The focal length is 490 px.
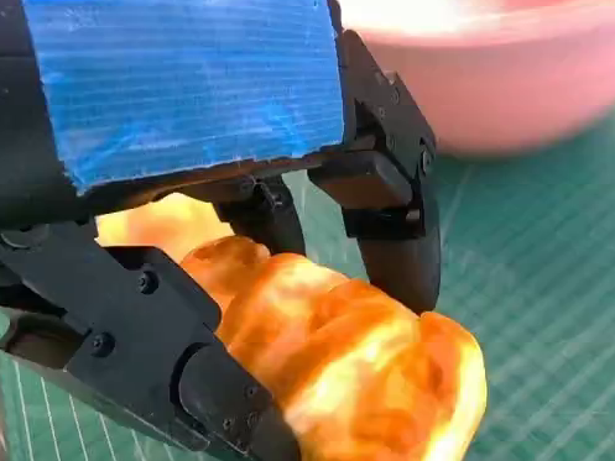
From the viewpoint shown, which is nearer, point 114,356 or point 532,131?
point 114,356

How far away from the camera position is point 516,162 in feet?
0.872

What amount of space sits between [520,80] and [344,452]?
0.146 m

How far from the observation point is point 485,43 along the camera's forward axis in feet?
0.542

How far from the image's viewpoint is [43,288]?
0.068m

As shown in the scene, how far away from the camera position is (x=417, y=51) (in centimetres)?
17.7

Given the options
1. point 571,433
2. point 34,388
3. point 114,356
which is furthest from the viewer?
point 34,388

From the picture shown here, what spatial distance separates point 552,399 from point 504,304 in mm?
45

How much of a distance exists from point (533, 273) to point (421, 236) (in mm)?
115

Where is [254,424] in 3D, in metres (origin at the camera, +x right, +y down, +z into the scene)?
(-0.011, 0.039, 0.098)

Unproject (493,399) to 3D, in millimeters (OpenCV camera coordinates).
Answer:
(70, 64, 178)

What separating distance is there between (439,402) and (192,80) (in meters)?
0.094

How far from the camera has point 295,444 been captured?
11.1 centimetres

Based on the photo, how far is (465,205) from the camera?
0.826 ft

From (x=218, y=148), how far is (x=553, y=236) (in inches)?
8.04

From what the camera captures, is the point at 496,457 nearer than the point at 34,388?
Yes

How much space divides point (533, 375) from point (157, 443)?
152mm

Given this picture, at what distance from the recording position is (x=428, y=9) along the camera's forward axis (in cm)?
31.2

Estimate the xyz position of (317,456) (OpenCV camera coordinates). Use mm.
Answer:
(2, 53, 114)

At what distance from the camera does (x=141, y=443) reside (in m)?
0.202

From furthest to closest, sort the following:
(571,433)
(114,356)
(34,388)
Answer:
(34,388), (571,433), (114,356)

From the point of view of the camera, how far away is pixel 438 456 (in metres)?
0.115

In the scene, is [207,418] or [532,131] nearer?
[207,418]
